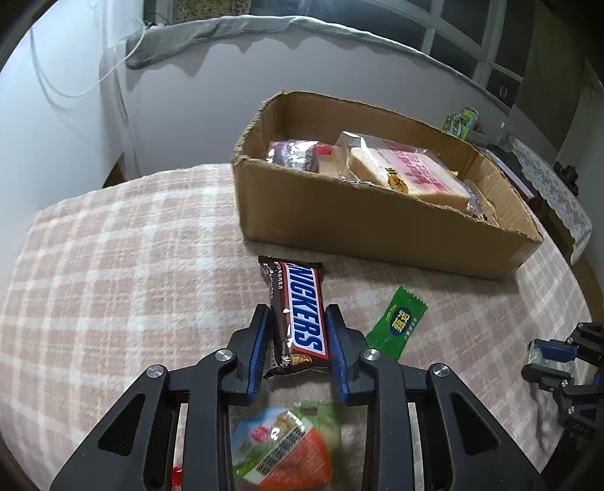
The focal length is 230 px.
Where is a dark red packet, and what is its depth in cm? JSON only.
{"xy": [294, 282], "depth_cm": 12.2}
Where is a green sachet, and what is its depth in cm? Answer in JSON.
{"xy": [389, 336], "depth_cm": 12.3}
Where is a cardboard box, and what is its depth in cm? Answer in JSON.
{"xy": [307, 210], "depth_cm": 12.6}
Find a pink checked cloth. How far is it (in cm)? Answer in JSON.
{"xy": [135, 275], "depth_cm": 13.0}
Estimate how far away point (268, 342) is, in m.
0.10
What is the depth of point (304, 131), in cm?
24.2
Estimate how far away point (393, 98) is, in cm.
57.2
